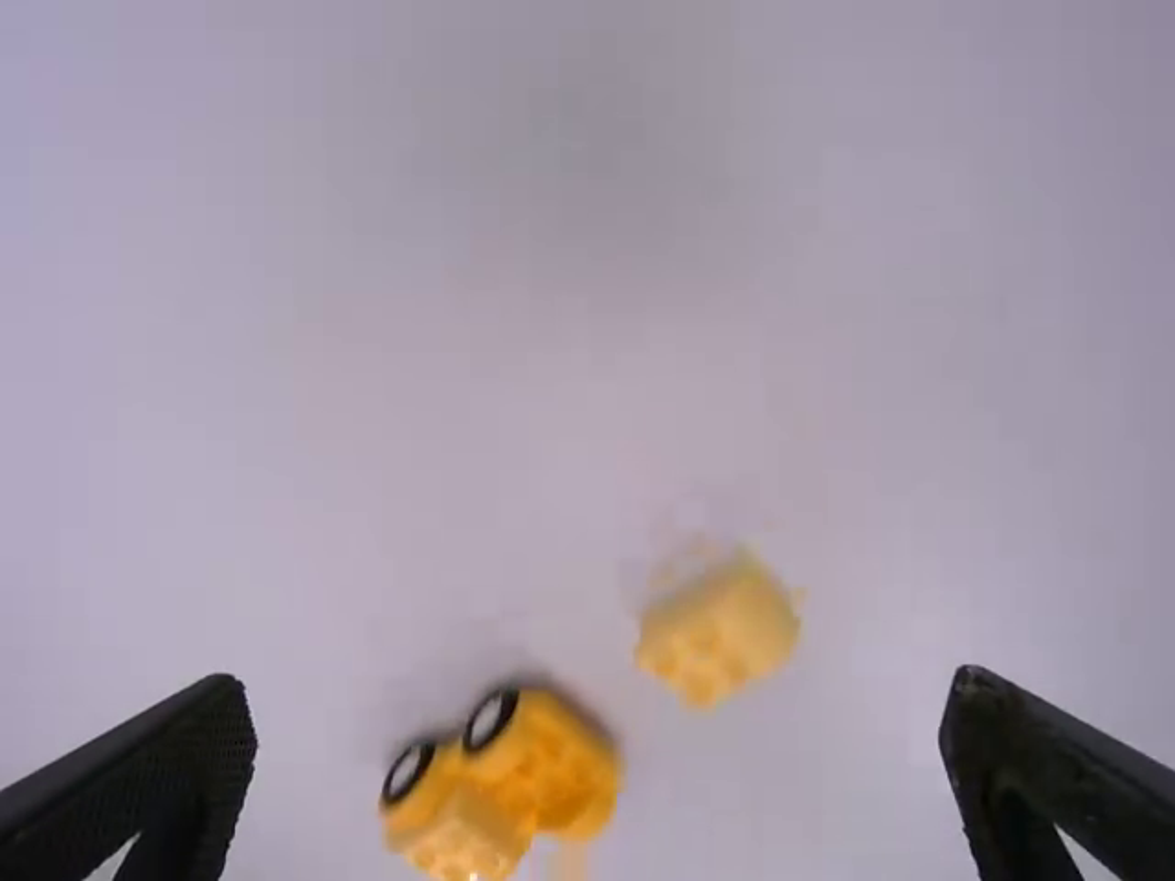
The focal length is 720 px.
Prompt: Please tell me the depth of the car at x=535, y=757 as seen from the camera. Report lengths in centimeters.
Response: 26.5 cm

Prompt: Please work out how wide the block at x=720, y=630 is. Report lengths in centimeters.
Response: 3.9 cm

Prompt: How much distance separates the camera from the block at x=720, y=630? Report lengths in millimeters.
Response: 236 mm

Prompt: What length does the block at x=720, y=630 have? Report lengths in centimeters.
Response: 5.4 cm

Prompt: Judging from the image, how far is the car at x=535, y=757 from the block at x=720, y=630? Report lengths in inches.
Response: 3.5 in

